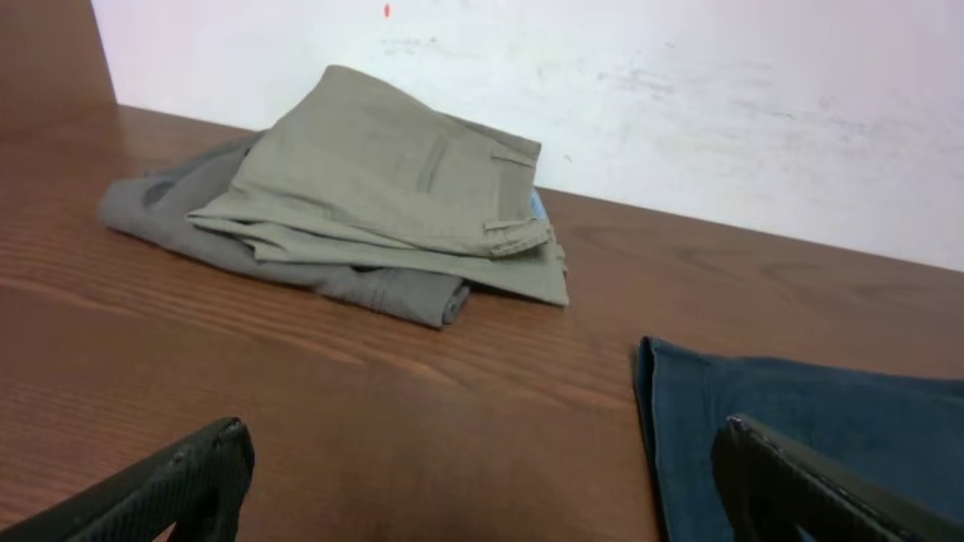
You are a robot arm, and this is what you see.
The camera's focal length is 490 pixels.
fingertips to the navy cloth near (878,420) under 28 centimetres? no
